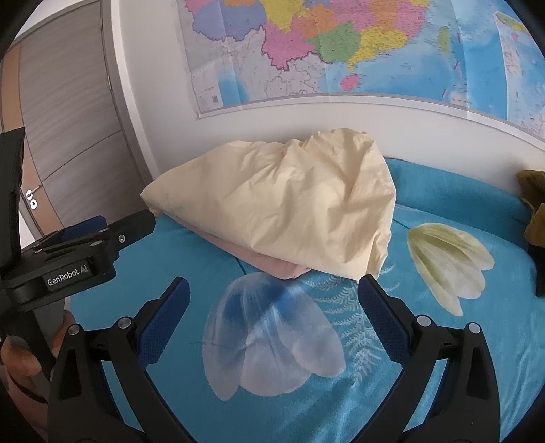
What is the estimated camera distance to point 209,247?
280mm

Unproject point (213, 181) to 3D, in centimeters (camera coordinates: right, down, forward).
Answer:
(-7.4, -5.4, 25.0)

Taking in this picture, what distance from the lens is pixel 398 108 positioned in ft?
0.707

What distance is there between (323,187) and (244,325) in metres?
0.157

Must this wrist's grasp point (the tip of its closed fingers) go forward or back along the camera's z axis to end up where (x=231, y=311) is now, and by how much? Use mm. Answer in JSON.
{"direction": "forward", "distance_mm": 64}

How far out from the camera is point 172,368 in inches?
5.70

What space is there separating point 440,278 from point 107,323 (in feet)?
1.349

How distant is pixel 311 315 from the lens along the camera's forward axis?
0.174 metres

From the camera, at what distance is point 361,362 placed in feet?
0.414

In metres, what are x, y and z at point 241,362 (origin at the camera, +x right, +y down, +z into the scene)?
(-0.026, 0.117, 0.148)

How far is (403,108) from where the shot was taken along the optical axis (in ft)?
0.691

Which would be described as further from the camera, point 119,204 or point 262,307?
point 119,204

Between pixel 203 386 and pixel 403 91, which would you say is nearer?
pixel 203 386

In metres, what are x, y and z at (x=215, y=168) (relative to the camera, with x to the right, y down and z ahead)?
(-0.077, -0.077, 0.269)

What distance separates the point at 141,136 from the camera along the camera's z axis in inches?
33.34

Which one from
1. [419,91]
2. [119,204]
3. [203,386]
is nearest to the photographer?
[203,386]

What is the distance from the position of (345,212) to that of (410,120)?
178 mm

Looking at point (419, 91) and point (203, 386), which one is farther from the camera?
point (419, 91)

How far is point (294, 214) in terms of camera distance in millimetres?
196

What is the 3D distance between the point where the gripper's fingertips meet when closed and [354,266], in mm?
73

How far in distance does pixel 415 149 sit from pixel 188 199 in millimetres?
325

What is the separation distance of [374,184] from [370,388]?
19.5cm

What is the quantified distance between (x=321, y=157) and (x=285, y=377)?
0.245 m

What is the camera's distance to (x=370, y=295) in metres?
0.092

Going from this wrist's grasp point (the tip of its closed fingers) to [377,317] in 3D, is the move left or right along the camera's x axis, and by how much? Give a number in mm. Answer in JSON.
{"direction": "right", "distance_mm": 49}

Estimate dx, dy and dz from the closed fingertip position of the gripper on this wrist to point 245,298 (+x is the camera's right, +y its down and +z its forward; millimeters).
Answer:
(-28, 39, 74)

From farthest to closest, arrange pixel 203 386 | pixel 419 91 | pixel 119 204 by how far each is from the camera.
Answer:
pixel 119 204 > pixel 419 91 > pixel 203 386
